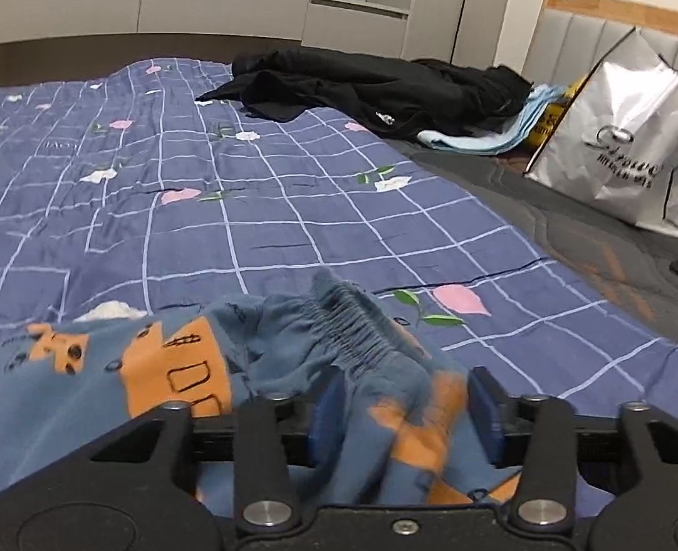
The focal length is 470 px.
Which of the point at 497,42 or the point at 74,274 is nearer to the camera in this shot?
the point at 74,274

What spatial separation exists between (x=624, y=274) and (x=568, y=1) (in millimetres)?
1496

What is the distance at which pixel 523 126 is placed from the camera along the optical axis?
95.8cm

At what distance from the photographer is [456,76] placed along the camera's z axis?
39.60 inches

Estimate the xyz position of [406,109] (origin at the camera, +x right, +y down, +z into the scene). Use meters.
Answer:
(0.137, -0.353, 0.947)

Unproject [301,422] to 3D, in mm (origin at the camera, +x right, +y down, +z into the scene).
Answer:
(-9, 31, 96)

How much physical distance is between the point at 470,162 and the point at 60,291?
29.93 inches

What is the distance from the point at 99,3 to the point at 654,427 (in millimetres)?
1888

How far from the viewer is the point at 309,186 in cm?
50.8

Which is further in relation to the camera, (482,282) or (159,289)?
(482,282)

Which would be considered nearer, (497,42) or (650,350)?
(650,350)

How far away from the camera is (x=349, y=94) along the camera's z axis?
3.031 feet

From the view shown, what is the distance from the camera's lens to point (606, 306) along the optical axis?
0.344 m

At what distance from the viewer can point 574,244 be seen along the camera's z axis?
1.839ft

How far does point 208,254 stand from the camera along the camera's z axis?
336 millimetres

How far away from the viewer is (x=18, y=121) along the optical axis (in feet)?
2.245

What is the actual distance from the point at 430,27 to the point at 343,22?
426 millimetres

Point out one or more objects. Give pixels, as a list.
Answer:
- gathered waistband (348,328)
